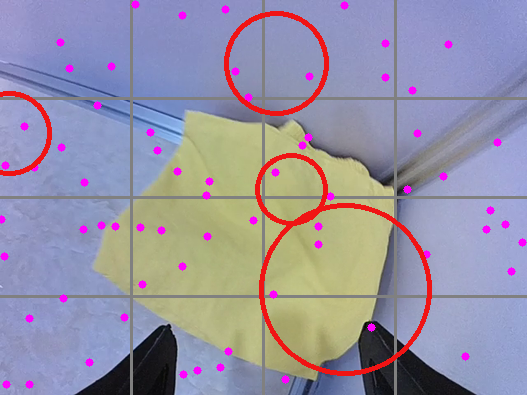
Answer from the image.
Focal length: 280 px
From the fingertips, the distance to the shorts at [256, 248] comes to 19.6 centimeters.
